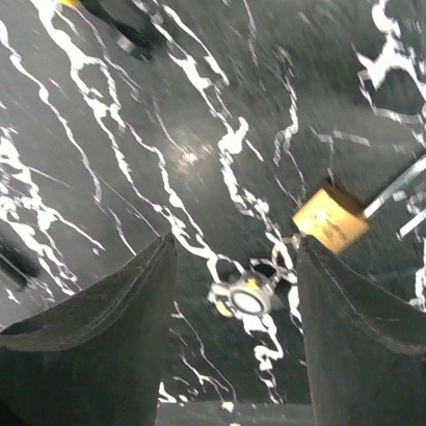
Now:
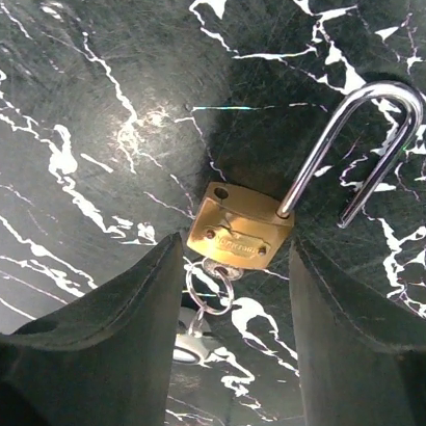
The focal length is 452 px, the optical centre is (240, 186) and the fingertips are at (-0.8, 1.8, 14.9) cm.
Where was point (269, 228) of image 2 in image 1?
[353, 224]
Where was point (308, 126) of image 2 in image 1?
[399, 162]
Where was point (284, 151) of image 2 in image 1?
[378, 174]
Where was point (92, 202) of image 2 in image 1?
[236, 176]
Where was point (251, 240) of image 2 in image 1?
[339, 229]
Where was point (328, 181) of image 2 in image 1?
[399, 202]
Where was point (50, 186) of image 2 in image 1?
[213, 156]
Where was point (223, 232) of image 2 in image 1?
[322, 218]
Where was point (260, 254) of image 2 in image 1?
[342, 240]
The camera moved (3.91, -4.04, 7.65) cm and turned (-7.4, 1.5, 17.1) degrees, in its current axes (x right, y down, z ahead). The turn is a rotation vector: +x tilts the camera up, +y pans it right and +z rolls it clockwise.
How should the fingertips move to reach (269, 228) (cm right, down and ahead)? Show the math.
Match in image 1: (353, 224)
Lens distortion: small
With the camera's turn undone = (353, 224) rotated by (7.4, -1.5, -17.1) degrees = (338, 133)
Disparity in y = 133 - 228 = -95 px
Pixels from centre = 133 - 186 = -53 px
Depth = (focal length * move down - pixels from centre * move ahead) / disparity = (452 * (-4.04) - (-53) * 7.65) / (-95) = (-1826.08 - (-405.45)) / (-95) = -1420.63 / (-95) = 15.0 cm
Right of the camera = (x - centre x) * depth / focal length = (269 - 240) * 15.0 / 452 = 1.0 cm
Down from the camera = (y - centre y) * depth / focal length = (228 - 186) * 15.0 / 452 = 1.4 cm
From the fingertips = (right, down, depth) - fingertips = (1.0, 1.4, 15.0) - (-0.8, 1.8, 14.9) = (1.8, -0.4, 0.1) cm
Between the fingers? yes
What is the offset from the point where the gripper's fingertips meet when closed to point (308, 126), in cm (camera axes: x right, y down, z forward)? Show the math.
Match in image 1: (399, 162)
Lens distortion: small
With the camera's turn undone = (399, 162) rotated by (7.4, -1.5, -17.1) degrees = (366, 59)
Disparity in y = 59 - 126 = -67 px
Pixels from centre = 59 - 186 = -127 px
Depth = (focal length * move down - pixels from centre * move ahead) / disparity = (452 * (-4.04) - (-127) * 7.65) / (-67) = (-1826.08 - (-971.55)) / (-67) = -854.53 / (-67) = 12.8 cm
Right of the camera = (x - centre x) * depth / focal length = (308 - 240) * 12.8 / 452 = 1.9 cm
Down from the camera = (y - centre y) * depth / focal length = (126 - 186) * 12.8 / 452 = -1.7 cm
From the fingertips = (right, down, depth) - fingertips = (1.9, -1.7, 12.8) - (-0.8, 1.8, 14.9) = (2.7, -3.5, -2.1) cm
Between the fingers? no
